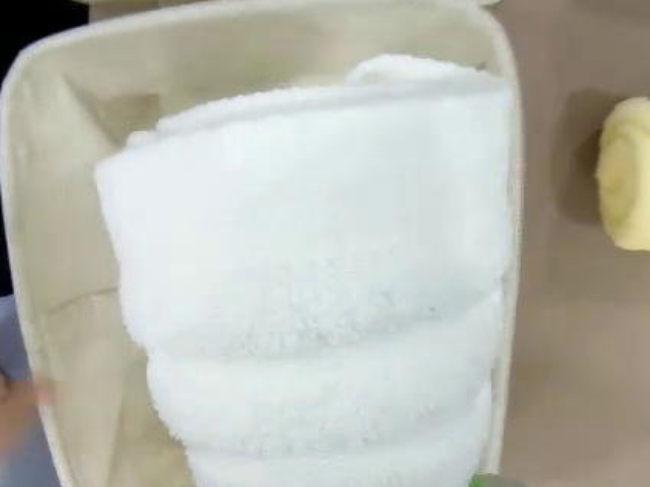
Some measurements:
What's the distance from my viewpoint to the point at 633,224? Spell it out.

nine inches

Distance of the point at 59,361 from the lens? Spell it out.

ten inches

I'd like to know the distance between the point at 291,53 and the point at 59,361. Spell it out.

eight inches

